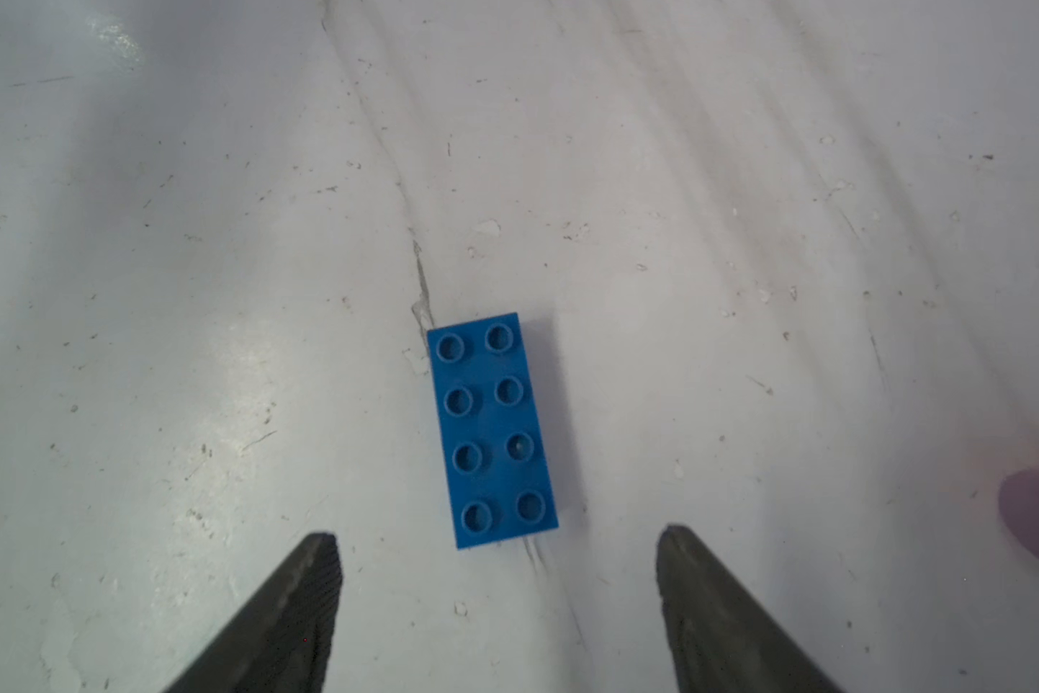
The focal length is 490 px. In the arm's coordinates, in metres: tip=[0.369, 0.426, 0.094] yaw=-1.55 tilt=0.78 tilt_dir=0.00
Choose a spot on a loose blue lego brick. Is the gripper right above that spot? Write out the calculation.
Loose blue lego brick: pixel (494, 432)
Spot straight below the gripper: (490, 519)
Gap right in the picture: about 0.001 m
Gap up in the picture: about 0.024 m
Picture right, in the arm's axes = (cos(yaw), sin(yaw)) = (cos(-1.55), sin(-1.55)) = (0.021, -1.000)
Picture up, in the arm's axes = (-sin(yaw), cos(yaw)) = (1.000, 0.021)
Move = gap right * picture right + gap up * picture up = 0.001 * (0.021, -1.000) + 0.024 * (1.000, 0.021) = (0.024, 0.000) m
Target = tip + move = (0.369, 0.426) + (0.024, 0.000) = (0.393, 0.426) m
Distance to move = sqrt(0.024^2 + 0.000^2) = 0.024 m
Lined up (within 0.02 m)? 0.024 >= 0.02, so no
